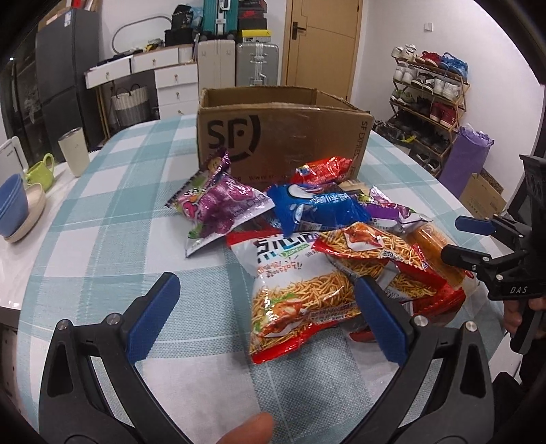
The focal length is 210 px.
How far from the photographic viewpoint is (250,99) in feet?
1.244

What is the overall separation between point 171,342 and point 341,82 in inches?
144.62

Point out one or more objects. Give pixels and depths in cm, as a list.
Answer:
- noodle-stick bag (293, 294): 13.4 cm

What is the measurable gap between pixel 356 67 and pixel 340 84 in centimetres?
45.7

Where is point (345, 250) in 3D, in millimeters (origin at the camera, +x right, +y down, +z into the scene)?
(52, 24, 131)

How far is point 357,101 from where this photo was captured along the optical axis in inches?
115.96

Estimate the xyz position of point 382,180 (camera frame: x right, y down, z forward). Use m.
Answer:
(0.234, -0.068, 0.377)

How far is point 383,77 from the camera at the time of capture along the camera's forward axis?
7.249 ft

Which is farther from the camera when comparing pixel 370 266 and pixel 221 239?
pixel 221 239

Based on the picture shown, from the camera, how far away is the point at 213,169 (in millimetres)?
245

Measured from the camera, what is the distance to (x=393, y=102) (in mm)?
1813

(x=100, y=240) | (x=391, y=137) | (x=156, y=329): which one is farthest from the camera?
(x=391, y=137)

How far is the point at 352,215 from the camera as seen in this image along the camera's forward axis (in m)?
0.188

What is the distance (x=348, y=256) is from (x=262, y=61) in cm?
208.8

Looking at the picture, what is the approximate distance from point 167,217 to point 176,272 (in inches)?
3.79

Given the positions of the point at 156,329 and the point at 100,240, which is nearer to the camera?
the point at 156,329

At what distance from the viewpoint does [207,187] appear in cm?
22.8

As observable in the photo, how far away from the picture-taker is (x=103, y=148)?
0.454m
